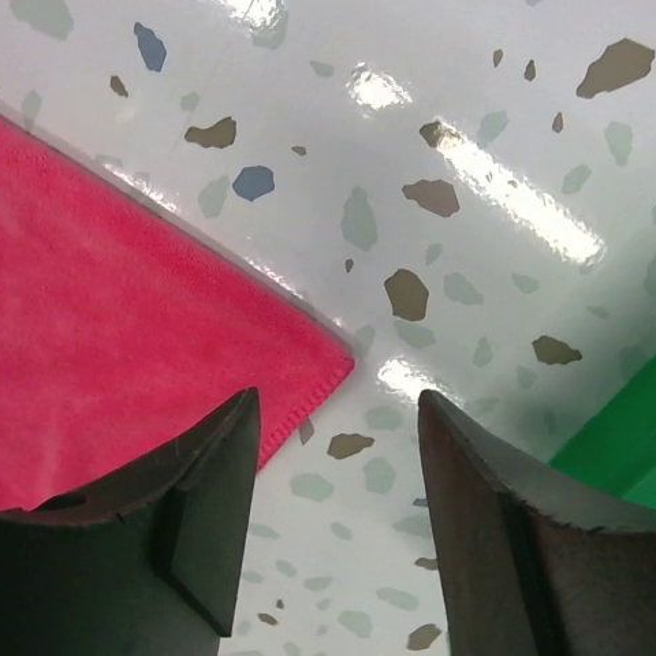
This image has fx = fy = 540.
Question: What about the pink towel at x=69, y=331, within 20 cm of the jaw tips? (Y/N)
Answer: Y

